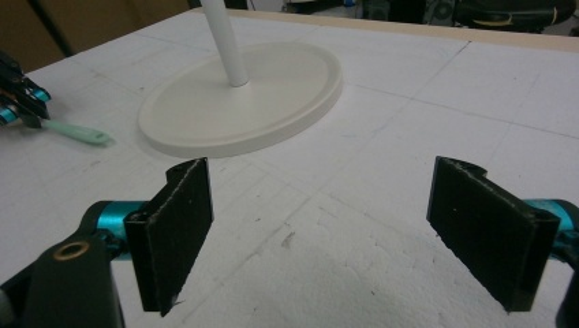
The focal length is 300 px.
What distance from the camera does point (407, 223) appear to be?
0.523 feet

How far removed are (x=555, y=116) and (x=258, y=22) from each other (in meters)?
0.43

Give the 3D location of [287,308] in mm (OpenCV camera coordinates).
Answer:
(-1, 67, 137)

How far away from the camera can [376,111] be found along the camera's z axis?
242mm

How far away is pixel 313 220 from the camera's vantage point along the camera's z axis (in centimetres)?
17.2

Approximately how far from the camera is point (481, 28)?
883 mm

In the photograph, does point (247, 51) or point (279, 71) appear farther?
point (247, 51)

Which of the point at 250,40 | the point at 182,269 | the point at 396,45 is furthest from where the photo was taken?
the point at 250,40

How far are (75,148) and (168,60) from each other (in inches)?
7.96

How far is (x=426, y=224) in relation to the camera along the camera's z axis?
0.16m

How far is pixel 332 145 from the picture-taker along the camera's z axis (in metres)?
0.22

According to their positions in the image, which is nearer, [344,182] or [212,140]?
[344,182]

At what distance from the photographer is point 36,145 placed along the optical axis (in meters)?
0.30

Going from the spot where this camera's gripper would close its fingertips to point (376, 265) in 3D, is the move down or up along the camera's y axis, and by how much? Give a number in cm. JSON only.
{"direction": "down", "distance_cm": 4.3}

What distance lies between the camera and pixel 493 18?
859 millimetres

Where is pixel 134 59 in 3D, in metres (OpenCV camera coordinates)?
(-0.244, -0.164, 0.466)

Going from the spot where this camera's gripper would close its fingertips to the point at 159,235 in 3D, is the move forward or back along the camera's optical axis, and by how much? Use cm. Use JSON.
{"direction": "back", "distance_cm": 4.6}

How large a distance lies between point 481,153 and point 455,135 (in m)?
0.02

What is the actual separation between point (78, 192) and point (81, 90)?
0.793 feet

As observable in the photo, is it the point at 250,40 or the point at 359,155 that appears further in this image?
the point at 250,40

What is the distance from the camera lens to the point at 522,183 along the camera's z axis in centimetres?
16.5

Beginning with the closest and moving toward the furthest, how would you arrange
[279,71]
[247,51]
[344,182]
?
[344,182] < [279,71] < [247,51]

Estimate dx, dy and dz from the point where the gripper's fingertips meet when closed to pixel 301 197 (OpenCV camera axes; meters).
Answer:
(-0.001, 0.015, 0.074)

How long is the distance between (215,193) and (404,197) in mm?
122

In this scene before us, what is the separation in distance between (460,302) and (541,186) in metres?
0.09

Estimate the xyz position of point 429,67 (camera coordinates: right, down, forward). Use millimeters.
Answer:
(133, -91, 280)

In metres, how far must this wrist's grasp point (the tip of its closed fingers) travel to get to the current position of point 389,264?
0.07
